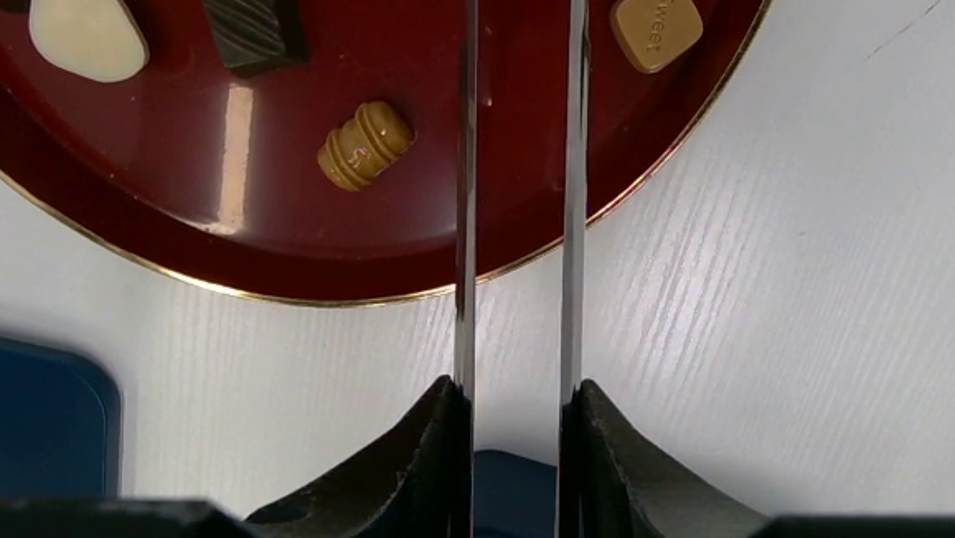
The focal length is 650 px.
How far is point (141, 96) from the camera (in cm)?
22.4
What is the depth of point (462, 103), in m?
0.224
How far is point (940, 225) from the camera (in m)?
0.242
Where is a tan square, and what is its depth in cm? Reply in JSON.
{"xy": [657, 22], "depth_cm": 20.6}
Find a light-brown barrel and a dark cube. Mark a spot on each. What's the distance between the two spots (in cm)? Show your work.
Light-brown barrel: pixel (365, 146), depth: about 21.5 cm
Dark cube: pixel (254, 25), depth: about 20.2 cm
Offset across the image: about 4.7 cm
Depth offset = 21.5 - 20.2 = 1.3 cm
Distance = sqrt(offset across the image^2 + depth offset^2) = sqrt(4.7^2 + 1.3^2) = 4.9 cm
